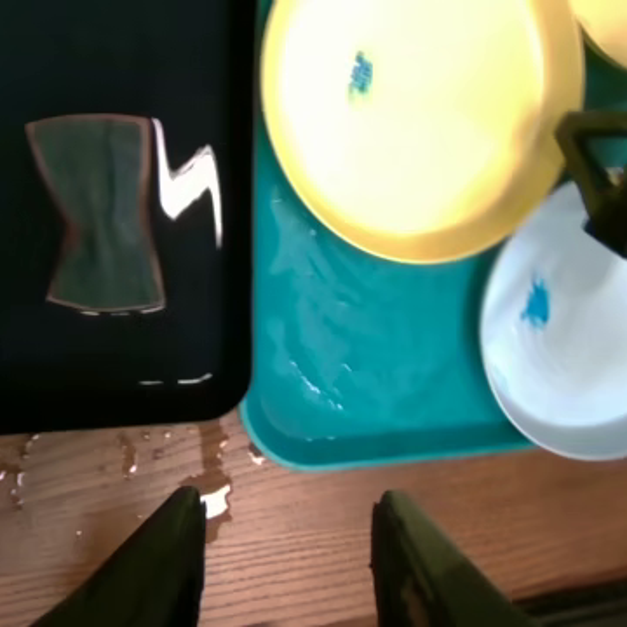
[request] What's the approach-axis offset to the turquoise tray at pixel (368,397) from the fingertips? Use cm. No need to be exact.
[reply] Approximately 22 cm.
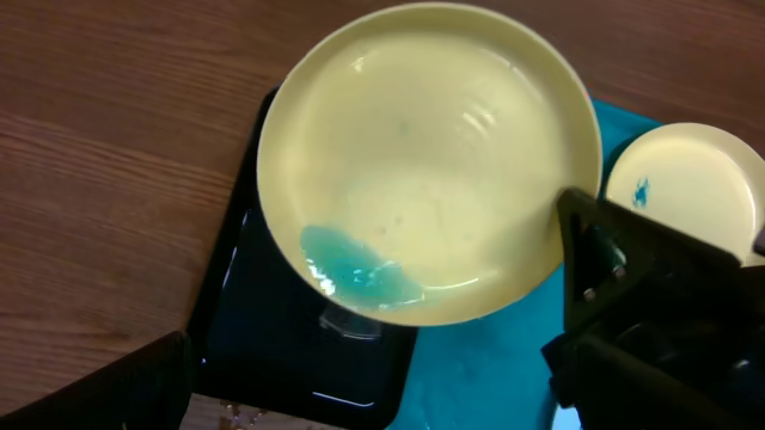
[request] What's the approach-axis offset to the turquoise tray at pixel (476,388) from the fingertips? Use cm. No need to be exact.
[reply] Approximately 19 cm.
